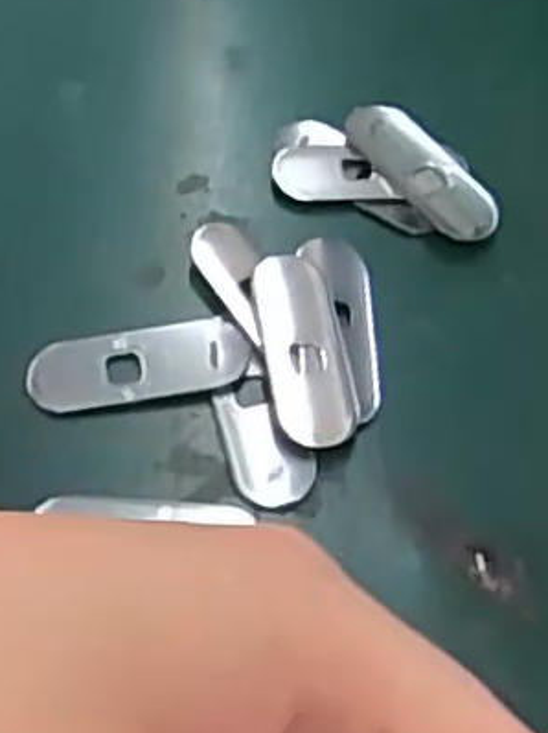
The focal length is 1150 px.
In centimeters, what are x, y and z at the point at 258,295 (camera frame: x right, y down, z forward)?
(-0.4, -1.7, 27.8)

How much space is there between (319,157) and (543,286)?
6.7 centimetres

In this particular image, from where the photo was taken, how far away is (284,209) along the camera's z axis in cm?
29.8

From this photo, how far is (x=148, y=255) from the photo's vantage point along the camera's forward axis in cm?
28.3

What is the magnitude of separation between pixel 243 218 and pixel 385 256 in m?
0.038

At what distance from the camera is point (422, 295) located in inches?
11.31

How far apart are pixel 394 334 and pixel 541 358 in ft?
0.116

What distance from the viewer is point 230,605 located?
0.437 feet

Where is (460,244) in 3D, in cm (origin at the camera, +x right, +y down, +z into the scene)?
(4.7, -3.1, 29.2)

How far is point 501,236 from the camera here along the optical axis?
0.962 feet

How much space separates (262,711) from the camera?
13.0 centimetres

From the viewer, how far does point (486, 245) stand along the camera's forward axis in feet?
0.957

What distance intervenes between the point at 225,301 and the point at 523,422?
0.076 m

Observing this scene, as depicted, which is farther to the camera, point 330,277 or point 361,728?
point 330,277

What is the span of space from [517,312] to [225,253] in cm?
7.4

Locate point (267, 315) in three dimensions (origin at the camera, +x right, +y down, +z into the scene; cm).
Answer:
(-0.2, -1.2, 27.5)

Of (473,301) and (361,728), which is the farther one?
(473,301)

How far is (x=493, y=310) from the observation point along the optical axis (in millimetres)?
285

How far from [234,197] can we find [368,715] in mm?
185

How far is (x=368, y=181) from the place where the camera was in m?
0.300

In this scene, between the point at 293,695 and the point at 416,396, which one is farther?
the point at 416,396
